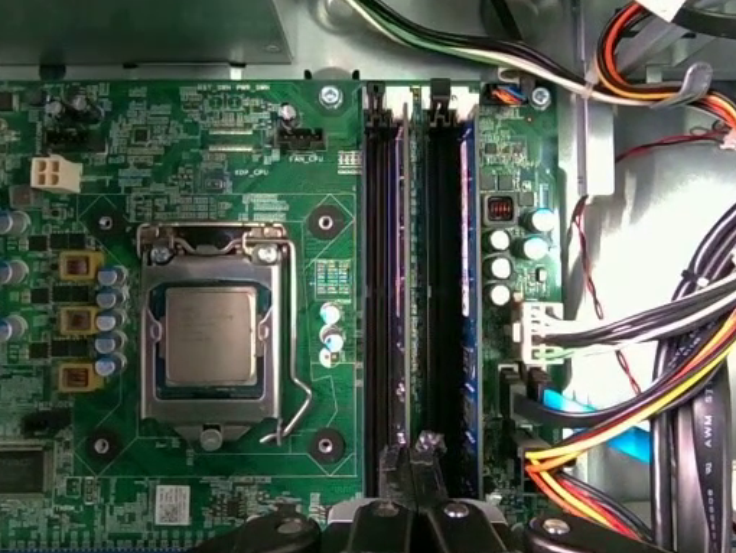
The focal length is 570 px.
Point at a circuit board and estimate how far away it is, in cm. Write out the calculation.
Position in the image: (44, 275)
Edges: (137, 84), (137, 549)
Size in pixels = 549 - 84 = 465 px
Real size ~ 15.7 cm
Depth = focal length * real size / size in pixels = 570 * 15.7 / 465 = 19.2 cm
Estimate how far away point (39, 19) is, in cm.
17.0
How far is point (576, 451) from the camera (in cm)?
15.4
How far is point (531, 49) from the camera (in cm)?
19.1
